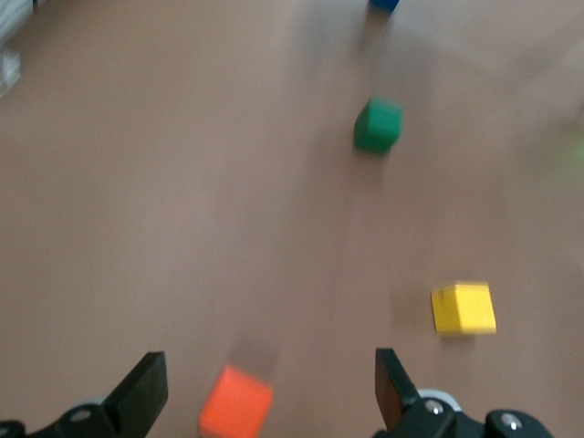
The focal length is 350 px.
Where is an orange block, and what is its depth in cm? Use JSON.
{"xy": [234, 412], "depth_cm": 30.7}
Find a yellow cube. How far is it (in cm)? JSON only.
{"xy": [461, 305], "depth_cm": 40.9}
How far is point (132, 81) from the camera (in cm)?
45.4
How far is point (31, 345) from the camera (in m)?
0.324
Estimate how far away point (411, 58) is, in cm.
62.2
